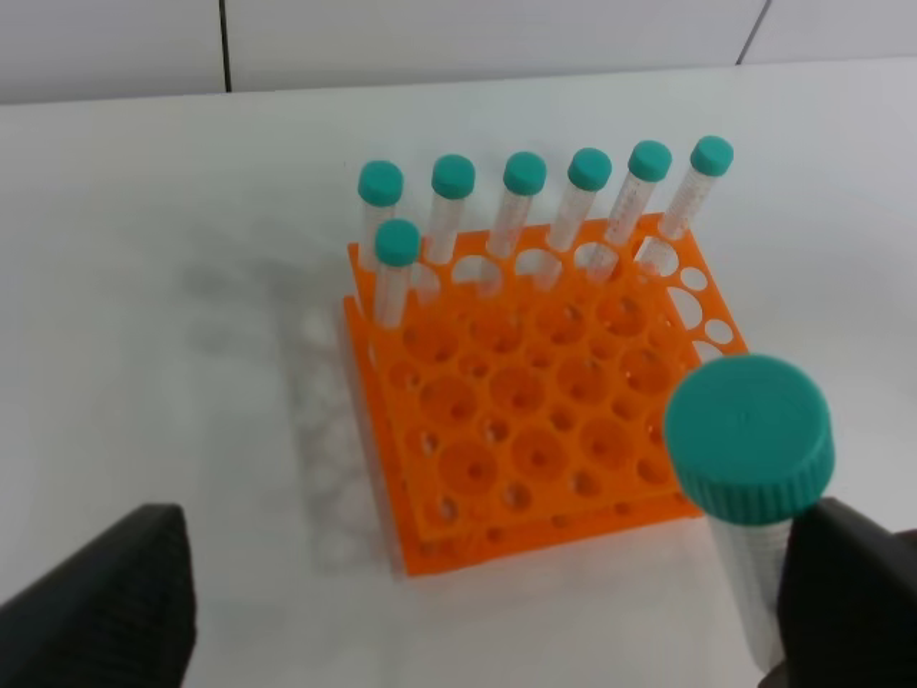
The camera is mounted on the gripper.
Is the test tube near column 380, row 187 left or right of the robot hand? left
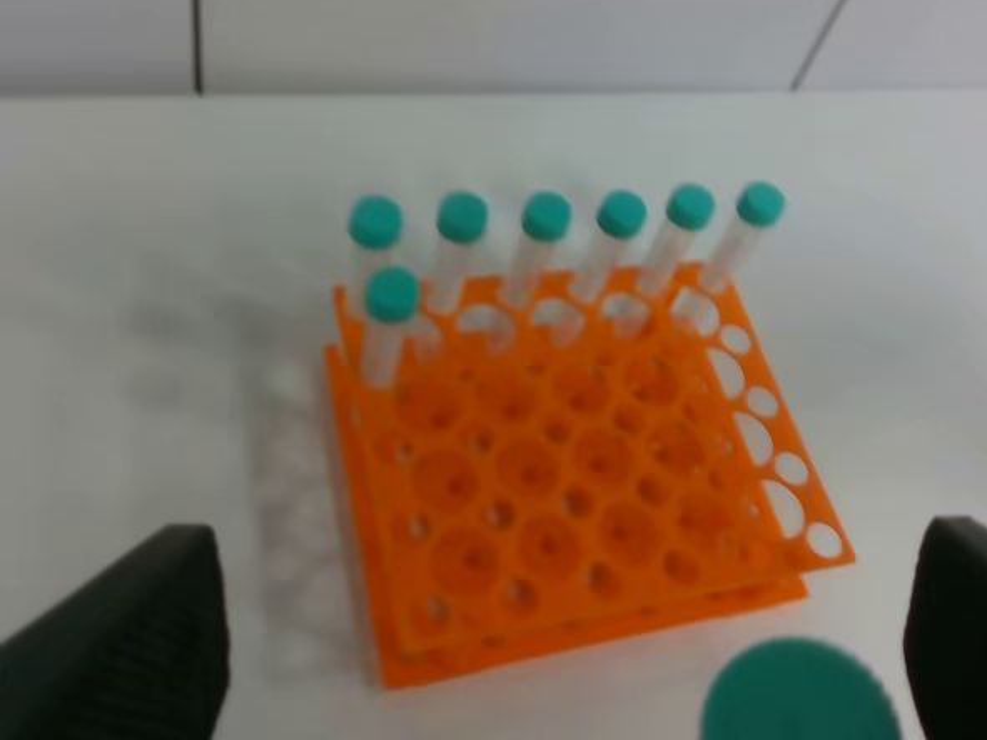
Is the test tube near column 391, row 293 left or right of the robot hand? left
